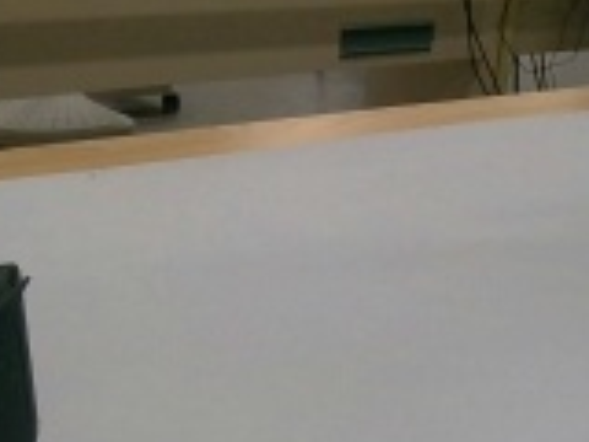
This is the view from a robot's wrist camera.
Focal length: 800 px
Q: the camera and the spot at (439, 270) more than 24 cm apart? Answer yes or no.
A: Yes
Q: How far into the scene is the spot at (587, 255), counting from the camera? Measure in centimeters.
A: 35.0 cm
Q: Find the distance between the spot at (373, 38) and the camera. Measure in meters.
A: 1.617 m
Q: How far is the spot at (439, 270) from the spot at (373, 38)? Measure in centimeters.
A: 134.1 cm
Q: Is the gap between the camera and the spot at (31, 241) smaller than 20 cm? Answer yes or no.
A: No
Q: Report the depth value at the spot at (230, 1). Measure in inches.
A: 58.1 in
